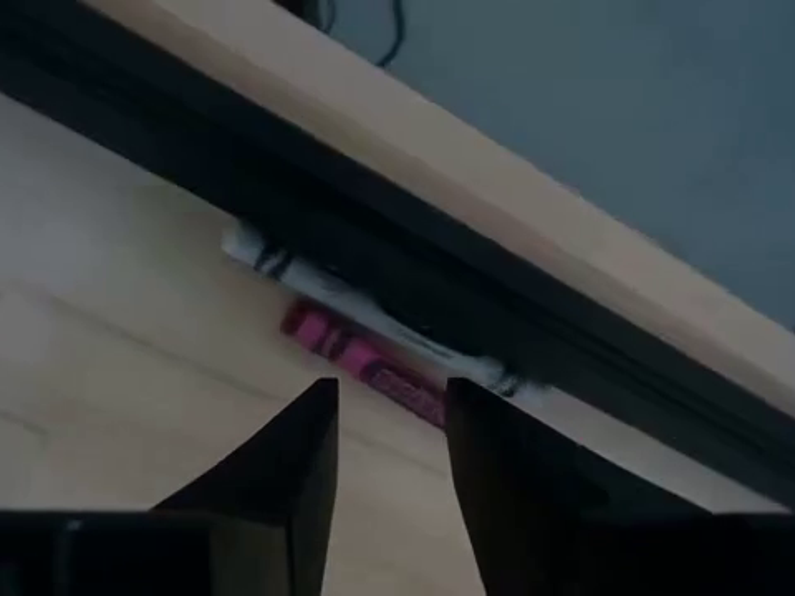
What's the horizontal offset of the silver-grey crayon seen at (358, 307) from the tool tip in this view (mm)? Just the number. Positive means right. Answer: -8
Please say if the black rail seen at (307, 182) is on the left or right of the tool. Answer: left
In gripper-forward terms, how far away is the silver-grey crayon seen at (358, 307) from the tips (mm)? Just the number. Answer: 17
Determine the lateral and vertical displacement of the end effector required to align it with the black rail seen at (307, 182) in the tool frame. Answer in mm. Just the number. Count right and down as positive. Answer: (-18, -41)
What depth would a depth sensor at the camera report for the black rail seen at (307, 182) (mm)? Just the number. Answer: 104
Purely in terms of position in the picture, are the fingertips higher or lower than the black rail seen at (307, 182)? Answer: lower
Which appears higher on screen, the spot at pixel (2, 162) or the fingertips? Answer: the spot at pixel (2, 162)
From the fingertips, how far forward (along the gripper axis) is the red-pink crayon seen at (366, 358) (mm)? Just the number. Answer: 18
